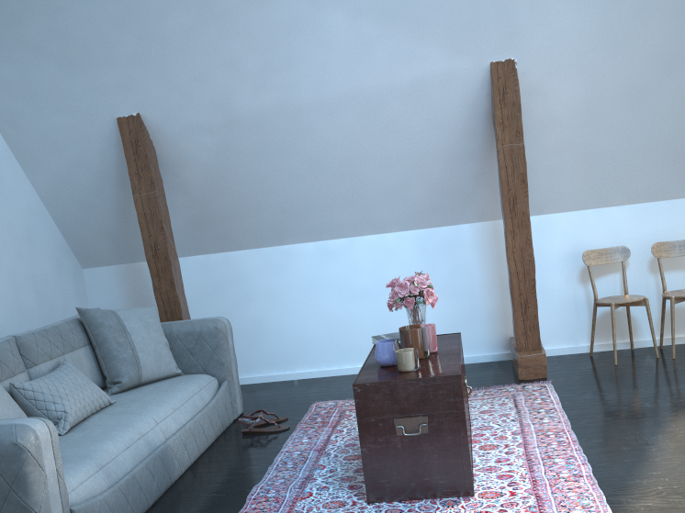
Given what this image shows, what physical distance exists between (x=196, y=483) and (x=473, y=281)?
8.25ft

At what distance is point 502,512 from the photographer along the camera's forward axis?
2.94 meters

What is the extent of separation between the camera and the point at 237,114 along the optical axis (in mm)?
4896

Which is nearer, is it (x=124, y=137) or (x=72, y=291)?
(x=124, y=137)

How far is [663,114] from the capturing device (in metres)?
4.81

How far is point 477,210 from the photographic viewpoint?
212 inches

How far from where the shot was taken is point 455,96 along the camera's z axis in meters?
4.76

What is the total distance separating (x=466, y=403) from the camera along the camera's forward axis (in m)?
3.70

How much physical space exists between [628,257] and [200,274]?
9.51ft

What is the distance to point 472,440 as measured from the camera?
3.83 meters

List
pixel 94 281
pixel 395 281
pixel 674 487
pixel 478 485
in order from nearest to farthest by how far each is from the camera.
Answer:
pixel 674 487 → pixel 478 485 → pixel 395 281 → pixel 94 281

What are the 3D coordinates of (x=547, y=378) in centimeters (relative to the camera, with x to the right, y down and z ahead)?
(123, 73, 485)

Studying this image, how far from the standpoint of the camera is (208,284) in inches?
227

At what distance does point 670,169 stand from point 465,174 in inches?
50.3

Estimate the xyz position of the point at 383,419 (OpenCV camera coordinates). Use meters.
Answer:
(0.16, 0.64, 3.16)

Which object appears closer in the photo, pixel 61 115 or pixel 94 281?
pixel 61 115

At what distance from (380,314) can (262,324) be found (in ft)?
2.76

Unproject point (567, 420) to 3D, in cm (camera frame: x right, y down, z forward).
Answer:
(110, 81, 395)

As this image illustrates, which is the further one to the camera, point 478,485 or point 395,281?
point 395,281

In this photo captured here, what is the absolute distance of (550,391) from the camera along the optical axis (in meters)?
4.53

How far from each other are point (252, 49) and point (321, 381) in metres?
2.26

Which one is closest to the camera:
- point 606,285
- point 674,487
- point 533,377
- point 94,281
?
point 674,487

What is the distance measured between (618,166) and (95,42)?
319 centimetres
